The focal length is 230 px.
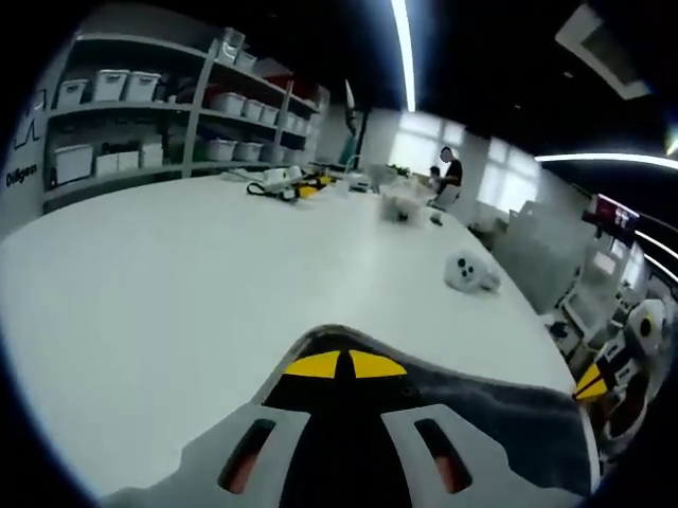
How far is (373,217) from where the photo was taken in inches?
26.67

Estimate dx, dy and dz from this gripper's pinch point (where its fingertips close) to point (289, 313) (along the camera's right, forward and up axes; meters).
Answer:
(-0.050, 0.087, -0.008)

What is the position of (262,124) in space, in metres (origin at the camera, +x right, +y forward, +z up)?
(-1.034, 2.393, 1.654)

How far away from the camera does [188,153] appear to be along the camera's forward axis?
1545 millimetres

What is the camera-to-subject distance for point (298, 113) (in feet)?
11.739

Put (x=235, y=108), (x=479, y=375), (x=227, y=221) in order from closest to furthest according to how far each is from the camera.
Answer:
(x=479, y=375) < (x=227, y=221) < (x=235, y=108)

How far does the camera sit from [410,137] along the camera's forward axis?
451.0 cm

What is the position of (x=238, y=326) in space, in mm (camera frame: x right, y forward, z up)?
(-92, 177, -64)

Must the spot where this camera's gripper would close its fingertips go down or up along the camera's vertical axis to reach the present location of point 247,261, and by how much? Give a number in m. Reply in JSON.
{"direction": "up", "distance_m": 0.040}

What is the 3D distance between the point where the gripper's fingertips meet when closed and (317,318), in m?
0.096

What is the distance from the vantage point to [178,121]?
5.487 ft

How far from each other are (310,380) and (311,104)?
424.8cm

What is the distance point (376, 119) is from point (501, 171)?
3232 millimetres

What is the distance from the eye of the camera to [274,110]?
2.541 meters

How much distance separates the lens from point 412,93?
3.251 metres

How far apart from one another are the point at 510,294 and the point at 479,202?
5186 millimetres

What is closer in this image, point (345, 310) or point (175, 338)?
point (175, 338)

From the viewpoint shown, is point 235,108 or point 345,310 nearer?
point 345,310

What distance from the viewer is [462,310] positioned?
28.1cm

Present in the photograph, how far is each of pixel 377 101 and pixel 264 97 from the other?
2.909m

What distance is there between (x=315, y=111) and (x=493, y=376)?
4406 millimetres

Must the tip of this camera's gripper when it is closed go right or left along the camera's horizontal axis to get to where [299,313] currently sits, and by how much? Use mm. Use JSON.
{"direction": "left", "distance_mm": 41}

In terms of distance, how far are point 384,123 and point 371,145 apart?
64.2 cm

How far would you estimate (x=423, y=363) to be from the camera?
175 millimetres

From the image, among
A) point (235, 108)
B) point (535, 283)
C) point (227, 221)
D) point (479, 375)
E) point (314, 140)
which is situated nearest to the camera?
point (479, 375)

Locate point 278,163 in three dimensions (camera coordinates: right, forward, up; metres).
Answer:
(-0.978, 3.088, 1.359)
